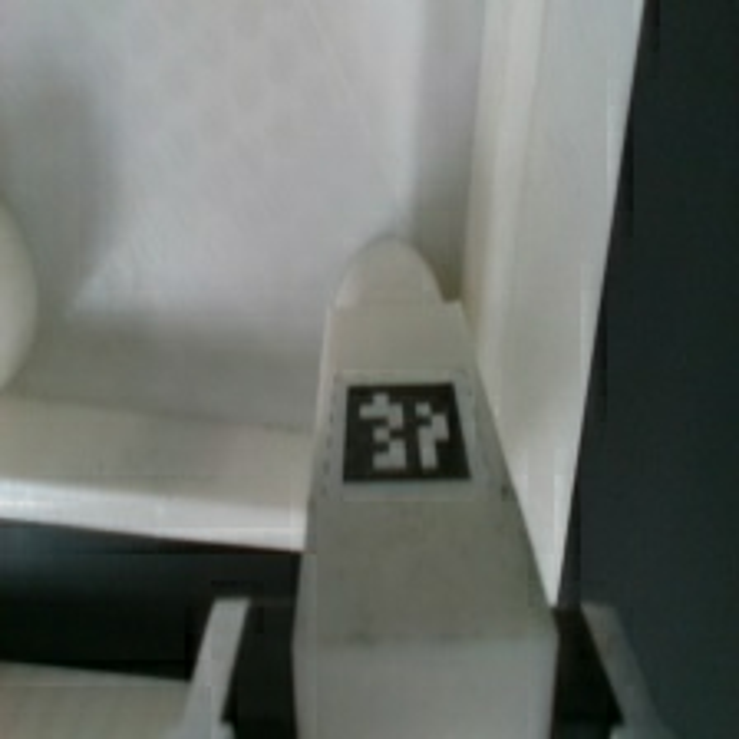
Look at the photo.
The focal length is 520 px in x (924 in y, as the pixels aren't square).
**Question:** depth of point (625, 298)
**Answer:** From where the picture was taken, point (625, 298) is about 15.0 centimetres away.

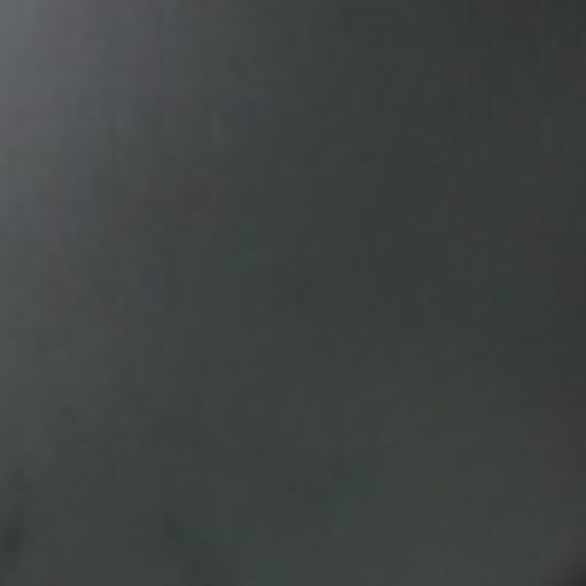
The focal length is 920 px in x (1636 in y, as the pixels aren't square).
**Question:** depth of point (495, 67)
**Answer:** From where the picture was taken, point (495, 67) is about 16.3 centimetres away.

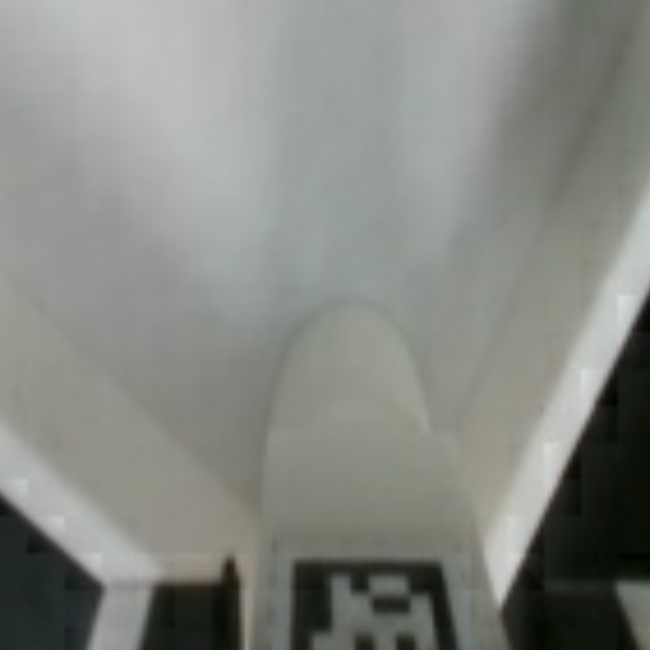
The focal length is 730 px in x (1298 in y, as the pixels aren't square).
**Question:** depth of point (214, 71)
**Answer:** From where the picture was taken, point (214, 71) is about 14.1 centimetres away.

